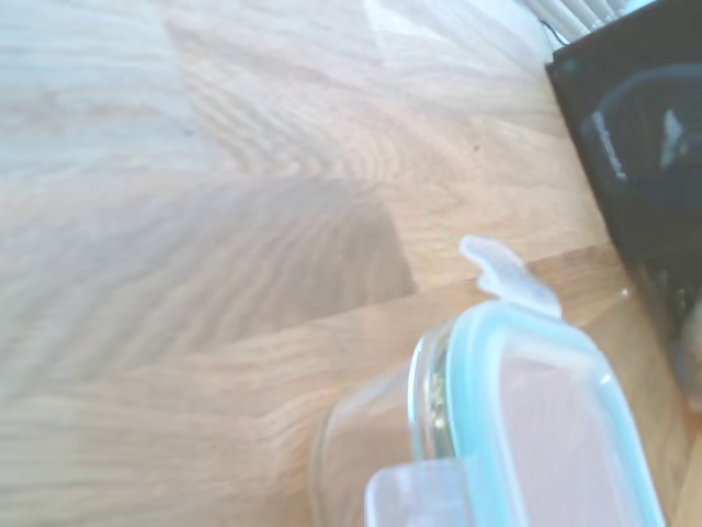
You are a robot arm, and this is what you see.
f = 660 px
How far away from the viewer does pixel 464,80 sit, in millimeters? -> About 438 mm.
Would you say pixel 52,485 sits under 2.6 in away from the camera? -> No.
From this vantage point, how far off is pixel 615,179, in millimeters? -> About 635 mm.
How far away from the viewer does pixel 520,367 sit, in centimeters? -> About 17.9 cm.
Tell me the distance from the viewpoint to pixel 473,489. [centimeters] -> About 13.4 cm.
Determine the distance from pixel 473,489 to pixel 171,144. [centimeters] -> About 12.3 cm.
